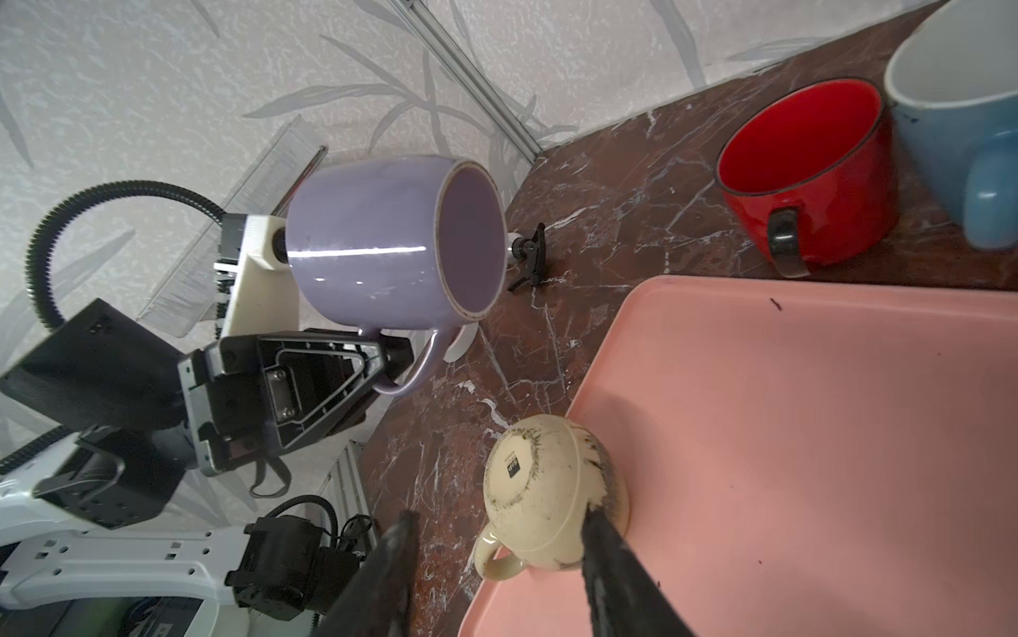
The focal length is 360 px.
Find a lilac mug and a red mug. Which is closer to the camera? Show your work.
Lilac mug: at (394, 226), depth ≈ 15.4 cm
Red mug: at (779, 195), depth ≈ 22.0 cm
Compare the depths: 15.4 < 22.0
Closer to the camera: lilac mug
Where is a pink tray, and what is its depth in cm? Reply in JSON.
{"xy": [807, 434], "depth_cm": 21.9}
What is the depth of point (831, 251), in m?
0.244
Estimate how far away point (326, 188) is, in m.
0.171
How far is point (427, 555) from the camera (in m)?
0.418
